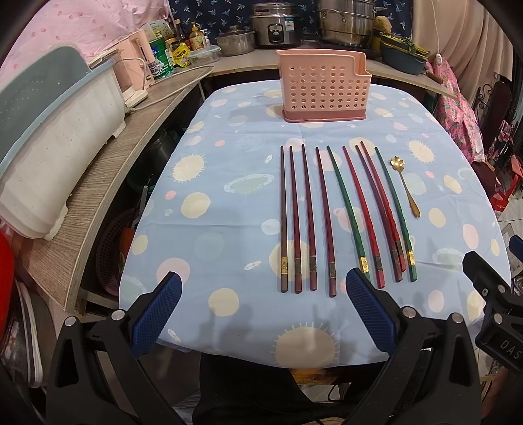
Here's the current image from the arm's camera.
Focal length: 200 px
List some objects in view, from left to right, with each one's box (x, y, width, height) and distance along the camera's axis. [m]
clear plastic container: [188, 45, 33, 21]; 0.644 m
pink plastic basket: [277, 49, 95, 73]; 0.310 m
red chopstick: [280, 145, 8, 148]; 0.215 m
red chopstick: [290, 146, 12, 148]; 0.207 m
red chopstick: [302, 144, 15, 147]; 0.221 m
red chopstick: [316, 147, 21, 150]; 0.202 m
green chopstick: [327, 146, 43, 135]; 0.203 m
red chopstick: [343, 146, 42, 143]; 0.215 m
red chopstick: [356, 145, 46, 137]; 0.195 m
green chopstick: [375, 147, 42, 135]; 0.186 m
gold spoon: [390, 156, 31, 62]; 0.282 m

